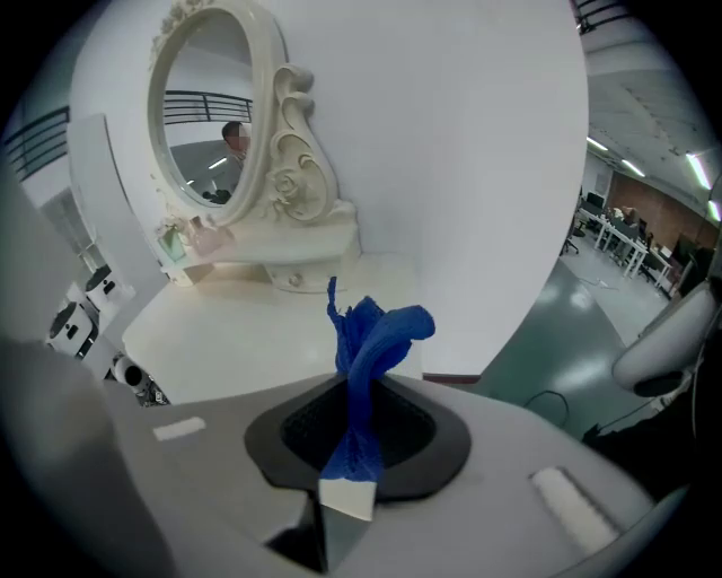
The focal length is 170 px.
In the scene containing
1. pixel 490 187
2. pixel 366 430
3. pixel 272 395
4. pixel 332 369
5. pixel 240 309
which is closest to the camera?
pixel 272 395

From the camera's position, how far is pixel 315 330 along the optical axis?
26.3 centimetres

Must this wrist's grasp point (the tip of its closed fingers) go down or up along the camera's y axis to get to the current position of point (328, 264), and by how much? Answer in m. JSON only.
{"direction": "up", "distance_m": 0.092}

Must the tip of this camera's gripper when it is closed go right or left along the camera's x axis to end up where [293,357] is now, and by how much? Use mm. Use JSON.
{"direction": "left", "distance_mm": 92}

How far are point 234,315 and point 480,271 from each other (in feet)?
1.910

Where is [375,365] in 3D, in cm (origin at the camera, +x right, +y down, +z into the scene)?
(0.8, 4.6, 9.5)

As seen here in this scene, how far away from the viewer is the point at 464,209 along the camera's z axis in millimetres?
294

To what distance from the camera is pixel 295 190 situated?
298 millimetres

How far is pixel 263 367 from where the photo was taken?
218 millimetres

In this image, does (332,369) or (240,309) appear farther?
(240,309)

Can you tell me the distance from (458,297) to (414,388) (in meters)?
0.444

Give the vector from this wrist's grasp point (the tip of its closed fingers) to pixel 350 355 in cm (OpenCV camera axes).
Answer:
(0.0, -0.9, -0.1)

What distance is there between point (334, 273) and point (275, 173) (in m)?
0.242

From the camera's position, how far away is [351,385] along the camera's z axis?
9.2 centimetres

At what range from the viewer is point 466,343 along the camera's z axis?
571mm

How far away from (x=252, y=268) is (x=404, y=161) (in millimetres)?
478

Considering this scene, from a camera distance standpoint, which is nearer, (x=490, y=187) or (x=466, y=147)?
(x=466, y=147)

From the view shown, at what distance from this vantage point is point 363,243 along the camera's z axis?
1.341 feet

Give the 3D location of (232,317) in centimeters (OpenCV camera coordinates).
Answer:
(-26.9, 6.4, 30.3)

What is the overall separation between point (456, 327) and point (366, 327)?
1.750 ft

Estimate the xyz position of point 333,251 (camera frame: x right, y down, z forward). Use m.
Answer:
(-0.045, -0.059, 0.269)

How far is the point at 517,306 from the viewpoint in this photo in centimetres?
42.0

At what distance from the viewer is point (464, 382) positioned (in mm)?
786

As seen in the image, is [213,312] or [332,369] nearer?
[332,369]

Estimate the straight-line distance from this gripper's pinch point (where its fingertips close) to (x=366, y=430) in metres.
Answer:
0.045

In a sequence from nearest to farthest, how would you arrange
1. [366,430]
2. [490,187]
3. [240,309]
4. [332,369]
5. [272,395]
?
[272,395]
[366,430]
[332,369]
[490,187]
[240,309]

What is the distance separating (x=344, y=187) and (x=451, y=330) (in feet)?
1.777
